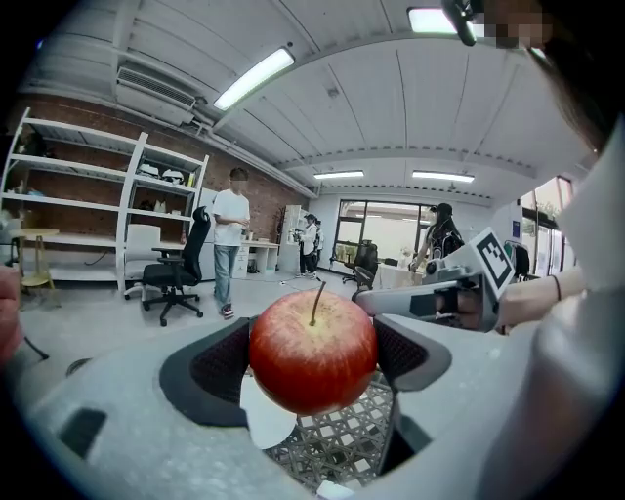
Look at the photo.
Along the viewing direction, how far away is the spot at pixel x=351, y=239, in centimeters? Close to 495.8 centimeters.
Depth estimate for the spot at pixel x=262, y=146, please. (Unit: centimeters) Depth: 295.2 centimeters.
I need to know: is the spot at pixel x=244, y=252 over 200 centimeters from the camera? Yes
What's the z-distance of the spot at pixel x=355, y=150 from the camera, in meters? Close to 2.639 meters.
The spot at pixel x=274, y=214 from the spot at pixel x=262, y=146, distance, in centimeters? Roughly 180.6 centimeters.
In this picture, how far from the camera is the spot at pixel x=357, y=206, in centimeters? The spot at pixel x=357, y=206 sits about 485.4 centimeters away.
